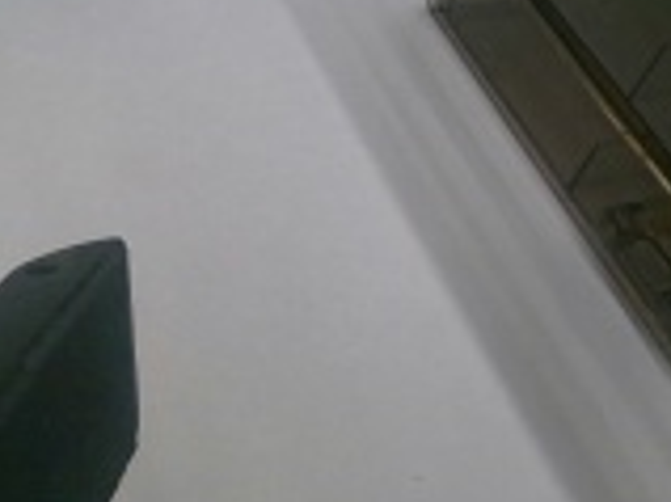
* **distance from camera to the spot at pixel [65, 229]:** 207 mm
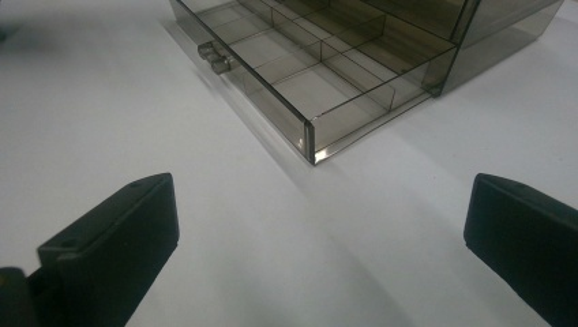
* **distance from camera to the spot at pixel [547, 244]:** 65 mm
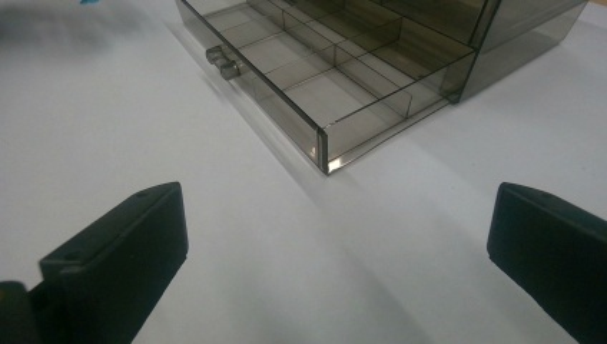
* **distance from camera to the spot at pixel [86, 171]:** 175 mm
